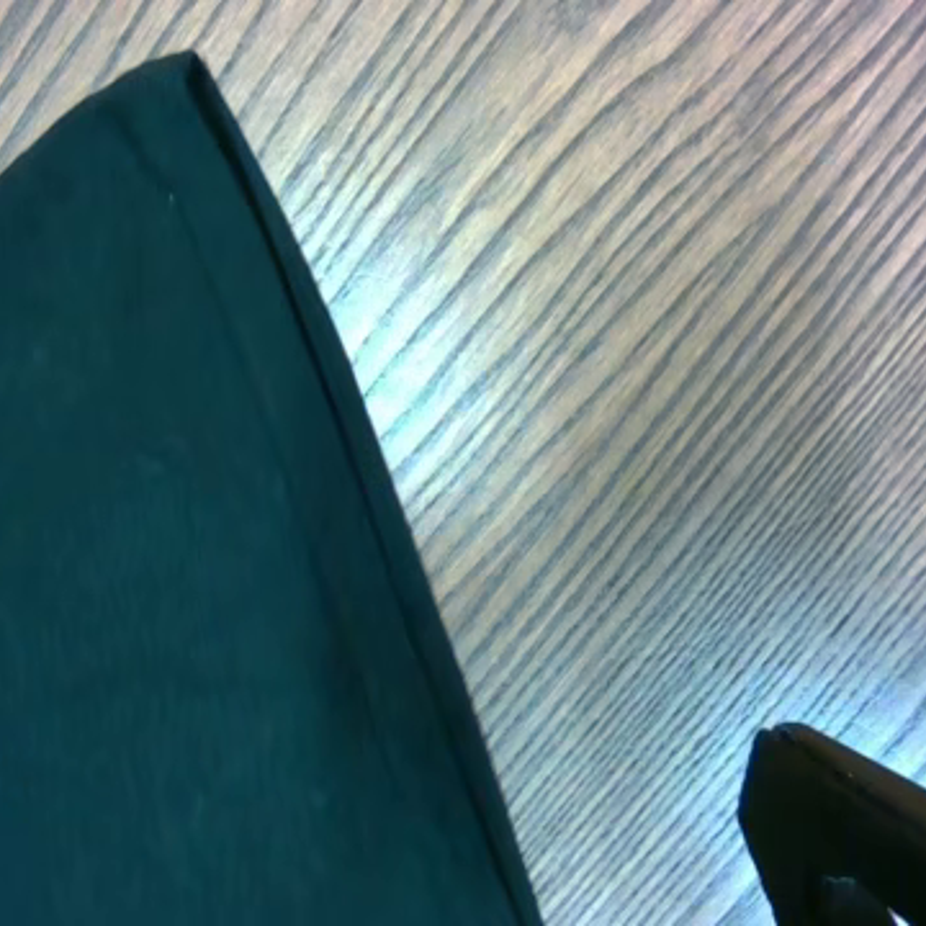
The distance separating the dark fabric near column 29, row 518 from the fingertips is 15.6 cm.
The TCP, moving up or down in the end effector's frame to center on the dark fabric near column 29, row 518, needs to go 3.6 cm down.
